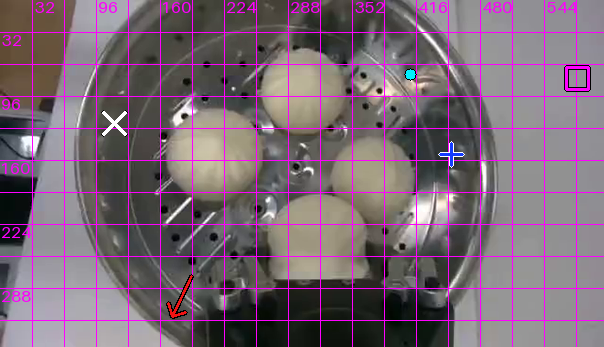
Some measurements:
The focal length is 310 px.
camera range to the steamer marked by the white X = 8.6 in
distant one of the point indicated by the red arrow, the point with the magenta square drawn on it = the point with the magenta square drawn on it
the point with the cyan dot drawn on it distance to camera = 11.2 in
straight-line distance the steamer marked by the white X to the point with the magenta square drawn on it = 27.0 in
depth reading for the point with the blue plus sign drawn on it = 10.0 in
